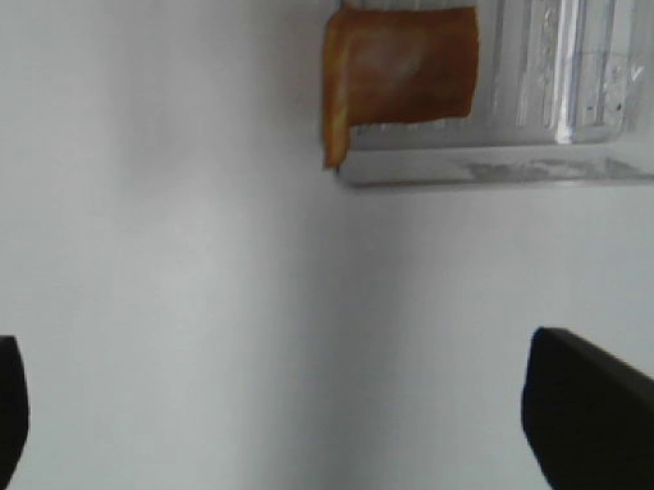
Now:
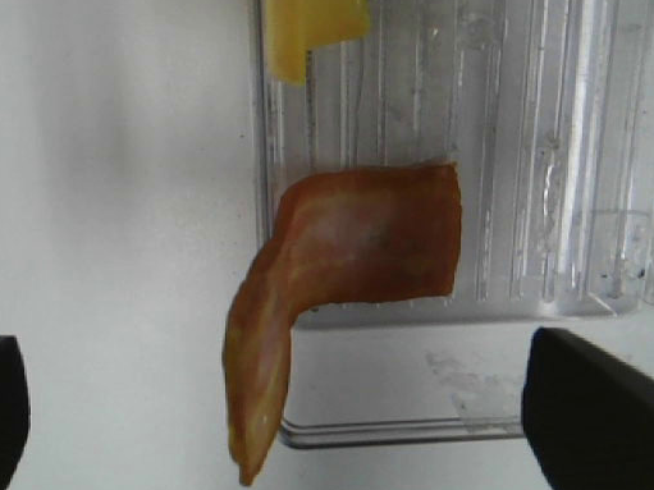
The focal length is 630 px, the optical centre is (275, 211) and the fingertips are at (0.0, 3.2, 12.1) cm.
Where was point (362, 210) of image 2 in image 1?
[401, 45]
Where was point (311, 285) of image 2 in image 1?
[361, 102]
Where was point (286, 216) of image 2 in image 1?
[342, 36]
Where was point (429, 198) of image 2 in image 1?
[453, 35]
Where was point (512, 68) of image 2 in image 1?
out of view
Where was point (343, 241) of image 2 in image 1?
[385, 71]
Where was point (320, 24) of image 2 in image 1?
out of view
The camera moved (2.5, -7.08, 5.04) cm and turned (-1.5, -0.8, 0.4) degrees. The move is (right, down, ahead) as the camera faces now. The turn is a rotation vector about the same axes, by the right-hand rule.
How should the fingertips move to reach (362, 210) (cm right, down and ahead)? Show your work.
Match in image 1: (401, 45)
Lens distortion: small
Without the rotation = (401, 45) rotated by (1.5, 0.8, -0.4) degrees = (410, 26)
Parallax in y = 26 - 210 = -184 px
Pixels from centre = 26 - 211 = -185 px
Depth = (focal length × move down - pixels from centre × move ahead) / parallax = (630 × (-7.08) - (-185) × 5.04) / (-184) = (-4460.4 - (-932.4)) / (-184) = -3528 / (-184) = 19.2 cm
Right of the camera = (x - centre x) × depth / focal length = (362 - 275) × 19.2 / 630 = 2.7 cm
Down from the camera = (y - centre y) × depth / focal length = (210 - 211) × 19.2 / 630 = 0.0 cm
Offset = (right, down, depth) - fingertips = (2.7, 0.0, 19.2) - (0.0, 3.2, 12.1) = (2.7, -3.2, 7.1) cm
Between the fingers? no
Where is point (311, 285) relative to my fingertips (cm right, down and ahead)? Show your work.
Match in image 1: (361, 102)
Lens distortion: small
Without the rotation = (361, 102) rotated by (1.5, 0.8, -0.4) degrees = (370, 84)
Parallax in y = 84 - 285 = -201 px
Pixels from centre = 84 - 211 = -127 px
Depth = (focal length × move down - pixels from centre × move ahead) / parallax = (630 × (-7.08) - (-127) × 5.04) / (-201) = (-4460.4 - (-640.08)) / (-201) = -3820.32 / (-201) = 19.0 cm
Right of the camera = (x - centre x) × depth / focal length = (311 - 275) × 19.0 / 630 = 1.1 cm
Down from the camera = (y - centre y) × depth / focal length = (285 - 211) × 19.0 / 630 = 2.2 cm
Offset = (right, down, depth) - fingertips = (1.1, 2.2, 19.0) - (0.0, 3.2, 12.1) = (1.1, -1.0, 6.9) cm
Between the fingers? no
